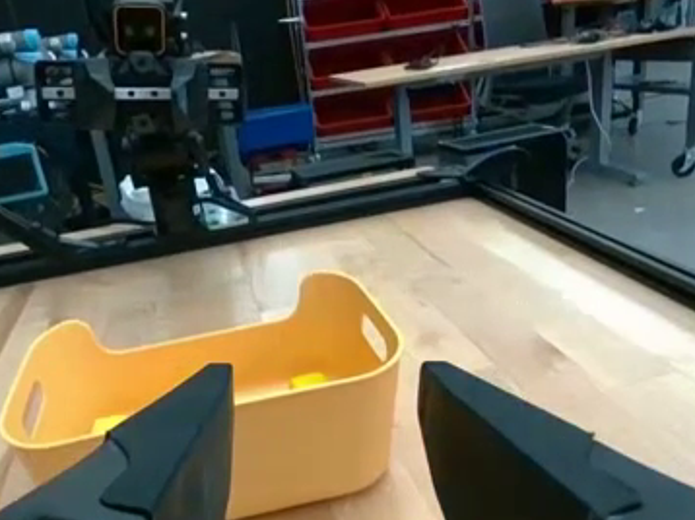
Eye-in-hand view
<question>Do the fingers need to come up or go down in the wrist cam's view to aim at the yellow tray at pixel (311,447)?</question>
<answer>down</answer>
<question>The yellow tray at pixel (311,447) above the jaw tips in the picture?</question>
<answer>no</answer>
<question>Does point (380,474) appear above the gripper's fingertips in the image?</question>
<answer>no</answer>
